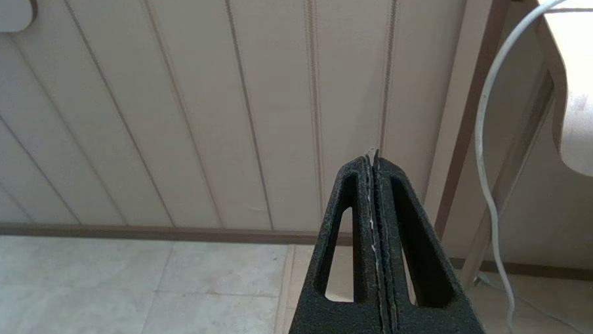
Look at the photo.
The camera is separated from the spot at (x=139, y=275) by 100cm.
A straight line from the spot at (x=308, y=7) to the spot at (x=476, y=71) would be 28cm long.
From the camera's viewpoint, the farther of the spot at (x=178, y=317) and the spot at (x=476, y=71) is the spot at (x=178, y=317).
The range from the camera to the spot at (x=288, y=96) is 74cm.
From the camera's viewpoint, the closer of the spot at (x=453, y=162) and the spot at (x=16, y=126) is the spot at (x=453, y=162).
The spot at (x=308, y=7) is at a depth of 63cm.
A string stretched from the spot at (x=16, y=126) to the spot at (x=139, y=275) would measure 39cm.
